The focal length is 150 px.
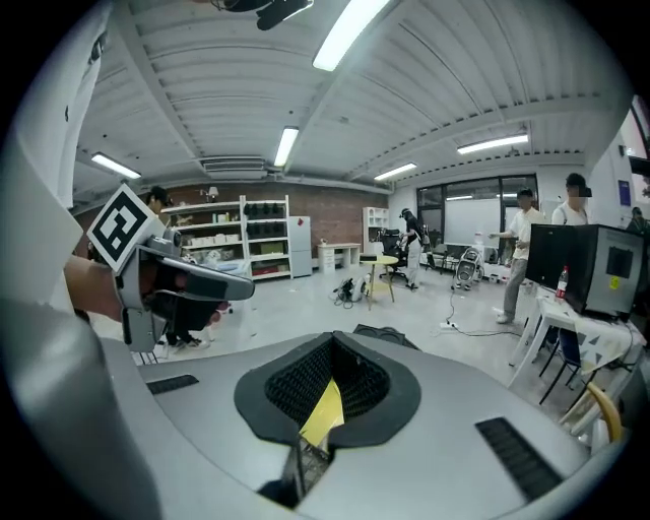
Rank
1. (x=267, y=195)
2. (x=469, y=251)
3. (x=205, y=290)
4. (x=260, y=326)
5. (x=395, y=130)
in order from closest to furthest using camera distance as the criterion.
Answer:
(x=205, y=290) < (x=260, y=326) < (x=395, y=130) < (x=469, y=251) < (x=267, y=195)

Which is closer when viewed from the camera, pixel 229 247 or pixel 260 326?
pixel 260 326

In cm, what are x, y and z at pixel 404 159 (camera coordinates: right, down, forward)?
(175.4, -236.6, 312.1)

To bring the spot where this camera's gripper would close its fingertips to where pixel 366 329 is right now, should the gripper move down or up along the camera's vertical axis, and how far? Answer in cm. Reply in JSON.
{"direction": "down", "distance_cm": 24.2}

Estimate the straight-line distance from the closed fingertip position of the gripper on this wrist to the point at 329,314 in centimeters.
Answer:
206.4

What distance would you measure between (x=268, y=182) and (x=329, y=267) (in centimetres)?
277.1

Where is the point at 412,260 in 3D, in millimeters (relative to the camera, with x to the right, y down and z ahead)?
(1520, 46, 2685)

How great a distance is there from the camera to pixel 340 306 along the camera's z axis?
7.427 ft

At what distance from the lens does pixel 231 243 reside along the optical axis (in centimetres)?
293.2

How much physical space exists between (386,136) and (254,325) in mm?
3695

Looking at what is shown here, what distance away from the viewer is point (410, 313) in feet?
6.213

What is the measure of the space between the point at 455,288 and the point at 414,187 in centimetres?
339.8

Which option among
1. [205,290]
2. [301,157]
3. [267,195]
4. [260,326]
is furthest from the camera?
[267,195]

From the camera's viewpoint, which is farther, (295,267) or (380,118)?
(295,267)

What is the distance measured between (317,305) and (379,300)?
0.993 metres

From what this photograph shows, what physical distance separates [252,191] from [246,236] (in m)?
1.289

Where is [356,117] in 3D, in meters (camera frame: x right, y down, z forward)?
(0.377, -2.115, 1.805)

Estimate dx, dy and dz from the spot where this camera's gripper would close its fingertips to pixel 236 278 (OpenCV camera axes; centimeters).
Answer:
(-9.7, -3.0, 4.4)

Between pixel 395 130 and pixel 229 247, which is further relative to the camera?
pixel 229 247

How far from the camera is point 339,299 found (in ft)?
8.133

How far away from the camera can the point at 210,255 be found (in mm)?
1719

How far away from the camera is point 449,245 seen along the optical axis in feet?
11.778

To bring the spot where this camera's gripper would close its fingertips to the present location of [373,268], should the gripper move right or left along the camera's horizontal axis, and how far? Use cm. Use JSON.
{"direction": "right", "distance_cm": 61.0}

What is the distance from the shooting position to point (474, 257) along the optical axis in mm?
2289

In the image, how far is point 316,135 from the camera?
89.42 inches

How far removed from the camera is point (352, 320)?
186.2 cm

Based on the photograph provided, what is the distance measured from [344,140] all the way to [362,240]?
312.8 centimetres
